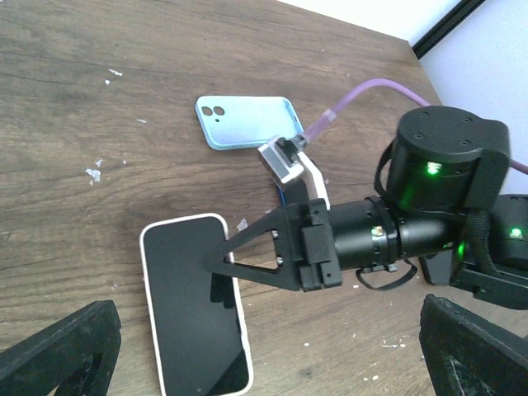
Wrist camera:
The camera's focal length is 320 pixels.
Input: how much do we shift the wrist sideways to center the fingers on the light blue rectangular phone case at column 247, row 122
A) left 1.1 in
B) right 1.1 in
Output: A
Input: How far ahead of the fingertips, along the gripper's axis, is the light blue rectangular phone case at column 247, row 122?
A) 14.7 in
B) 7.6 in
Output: A
